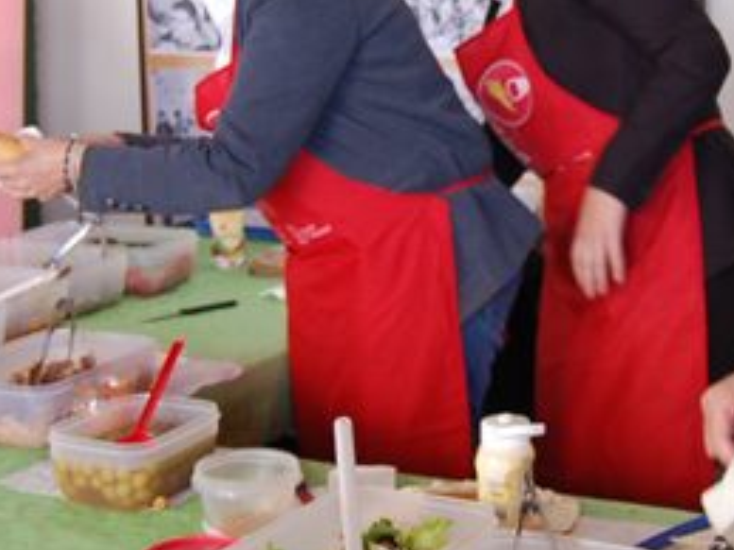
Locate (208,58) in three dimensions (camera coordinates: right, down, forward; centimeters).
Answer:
(-38, -53, 430)

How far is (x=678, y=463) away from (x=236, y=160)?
100 centimetres

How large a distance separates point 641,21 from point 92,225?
1141 mm

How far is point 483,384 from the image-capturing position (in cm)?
280

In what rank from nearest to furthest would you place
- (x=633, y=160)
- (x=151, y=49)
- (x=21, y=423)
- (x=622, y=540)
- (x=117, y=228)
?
(x=622, y=540) < (x=21, y=423) < (x=633, y=160) < (x=117, y=228) < (x=151, y=49)

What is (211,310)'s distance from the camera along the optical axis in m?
3.23

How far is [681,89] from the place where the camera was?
2.84 metres

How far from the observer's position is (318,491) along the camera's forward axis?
217 centimetres

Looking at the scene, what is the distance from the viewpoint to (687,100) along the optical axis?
2.84 meters

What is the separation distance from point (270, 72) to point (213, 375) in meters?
0.50

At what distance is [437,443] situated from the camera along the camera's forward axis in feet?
9.06

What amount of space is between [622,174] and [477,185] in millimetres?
263

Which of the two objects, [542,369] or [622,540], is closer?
[622,540]

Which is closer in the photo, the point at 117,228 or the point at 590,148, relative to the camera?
the point at 590,148

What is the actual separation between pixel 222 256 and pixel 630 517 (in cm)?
172

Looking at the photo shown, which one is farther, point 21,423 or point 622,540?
point 21,423

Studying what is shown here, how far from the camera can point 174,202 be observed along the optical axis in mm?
2480

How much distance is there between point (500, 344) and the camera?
9.24 feet

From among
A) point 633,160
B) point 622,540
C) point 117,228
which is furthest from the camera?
point 117,228

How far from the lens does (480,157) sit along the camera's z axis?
2764 millimetres

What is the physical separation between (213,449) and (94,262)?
1058 millimetres

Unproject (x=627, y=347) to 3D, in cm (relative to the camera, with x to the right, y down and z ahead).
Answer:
(45, 12, 300)

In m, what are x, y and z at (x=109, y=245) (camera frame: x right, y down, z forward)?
(-0.49, -0.06, 3.39)
